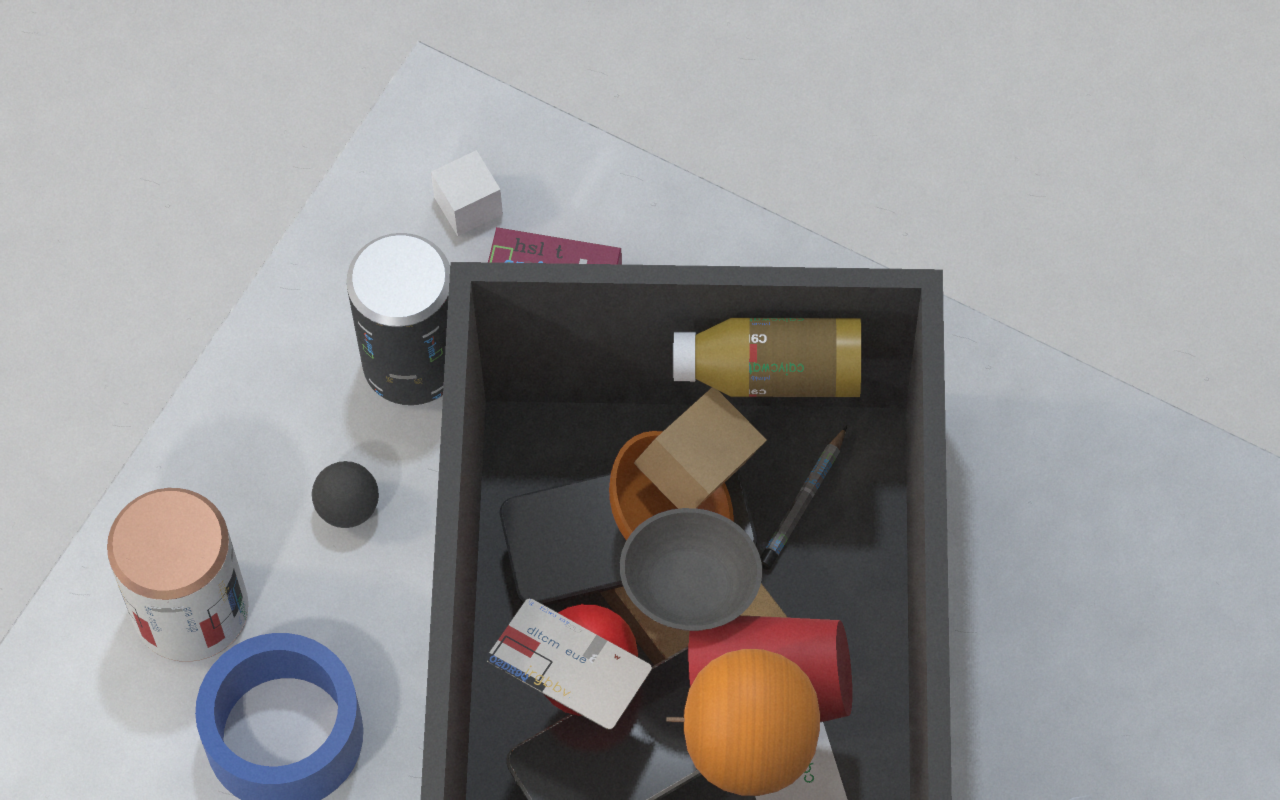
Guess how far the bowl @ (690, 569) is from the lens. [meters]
2.03 m

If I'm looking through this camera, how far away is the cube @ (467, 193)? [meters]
2.24 m

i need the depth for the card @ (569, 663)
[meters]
2.00 m

